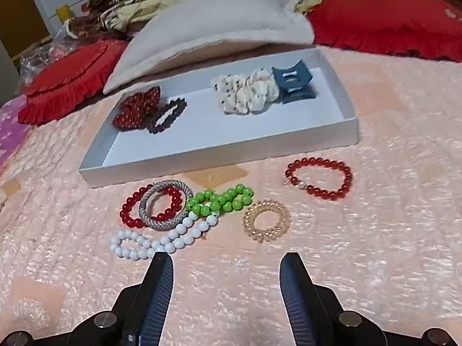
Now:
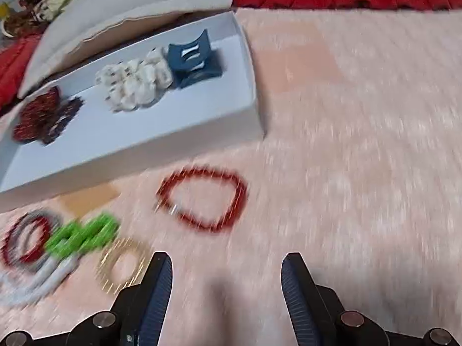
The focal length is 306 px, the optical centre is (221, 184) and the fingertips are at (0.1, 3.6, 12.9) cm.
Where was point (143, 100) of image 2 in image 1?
[255, 107]
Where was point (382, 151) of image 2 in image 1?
[435, 157]
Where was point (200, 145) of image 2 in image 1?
[310, 144]
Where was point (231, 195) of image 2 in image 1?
[341, 177]
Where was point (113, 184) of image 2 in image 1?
[240, 166]
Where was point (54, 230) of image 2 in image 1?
[186, 197]
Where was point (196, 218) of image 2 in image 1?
[318, 190]
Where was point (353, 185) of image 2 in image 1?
[419, 175]
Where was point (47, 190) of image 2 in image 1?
[165, 168]
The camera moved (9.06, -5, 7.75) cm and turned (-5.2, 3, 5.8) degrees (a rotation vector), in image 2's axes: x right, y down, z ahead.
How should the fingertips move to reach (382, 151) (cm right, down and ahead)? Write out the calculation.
Match in image 1: (435, 157)
Lens distortion: too large to triangulate
Estimated depth: about 18.4 cm
Right of the camera: about 10.8 cm
Down from the camera: about -2.2 cm
From the fingertips = (right, down, depth) - fingertips = (10.8, -2.2, 18.4) - (0.1, 3.6, 12.9) = (10.7, -5.8, 5.5) cm
If I closed now, would that point be between the fingertips? no
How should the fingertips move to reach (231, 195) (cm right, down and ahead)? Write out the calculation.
Match in image 1: (341, 177)
Lens distortion: too large to triangulate
Estimated depth: about 20.2 cm
Right of the camera = (x - centre x) * depth / focal length = (231 - 221) * 20.2 / 306 = 0.7 cm
Down from the camera = (y - centre y) * depth / focal length = (195 - 184) * 20.2 / 306 = 0.7 cm
From the fingertips = (right, down, depth) - fingertips = (0.7, 0.7, 20.2) - (0.1, 3.6, 12.9) = (0.6, -2.9, 7.3) cm
If I closed now, would that point be between the fingertips? no
